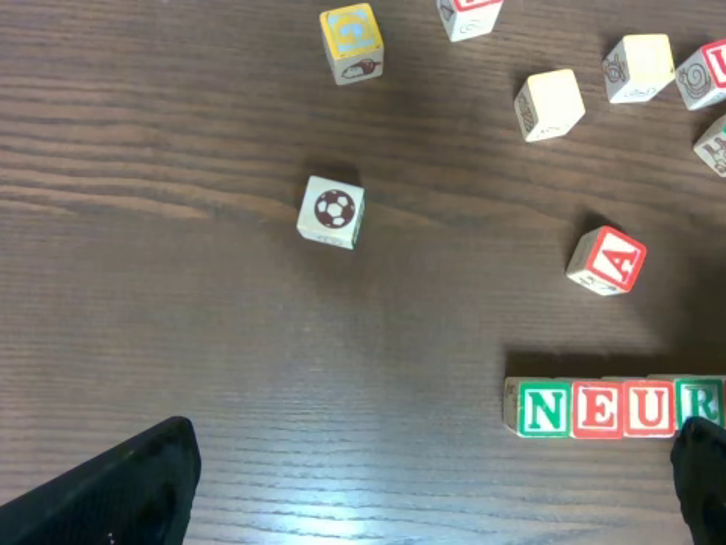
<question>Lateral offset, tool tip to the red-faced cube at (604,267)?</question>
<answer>right 3.8 inches</answer>
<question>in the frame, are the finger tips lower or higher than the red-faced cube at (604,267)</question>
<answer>lower</answer>
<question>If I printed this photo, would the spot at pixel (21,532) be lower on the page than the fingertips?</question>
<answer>yes</answer>
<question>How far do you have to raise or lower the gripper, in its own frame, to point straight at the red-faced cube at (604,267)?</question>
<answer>down 1.8 inches</answer>
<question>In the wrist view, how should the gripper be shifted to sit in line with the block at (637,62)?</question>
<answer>right 4.9 inches, up 2.2 inches</answer>
